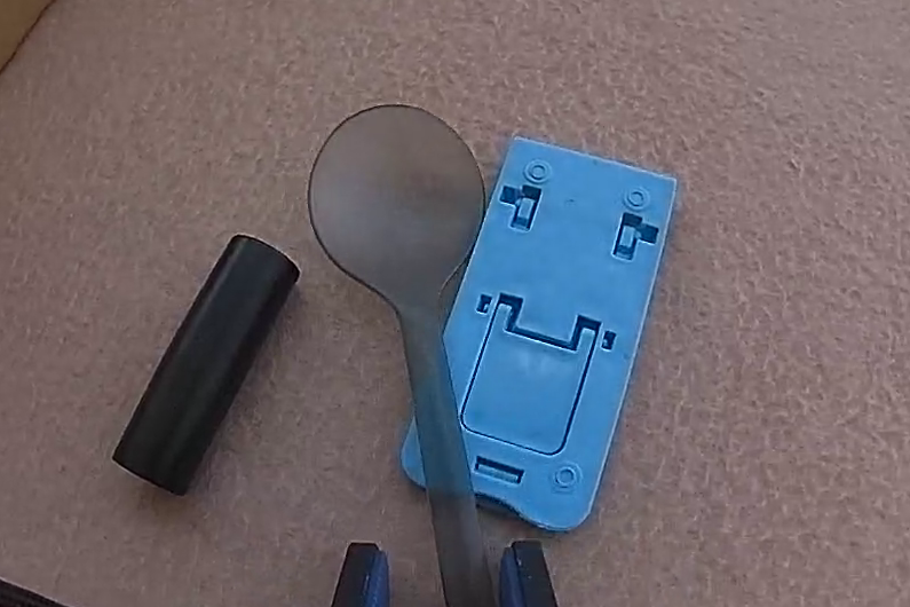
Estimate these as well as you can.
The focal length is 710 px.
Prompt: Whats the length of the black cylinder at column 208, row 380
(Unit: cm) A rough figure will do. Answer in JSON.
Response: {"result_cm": 5}

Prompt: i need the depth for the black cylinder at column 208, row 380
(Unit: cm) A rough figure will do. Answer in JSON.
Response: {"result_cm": 13}

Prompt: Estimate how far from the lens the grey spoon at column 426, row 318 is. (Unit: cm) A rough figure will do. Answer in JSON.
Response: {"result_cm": 14}

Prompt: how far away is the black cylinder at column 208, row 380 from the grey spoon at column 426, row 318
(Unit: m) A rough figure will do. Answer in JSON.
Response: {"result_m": 0.04}

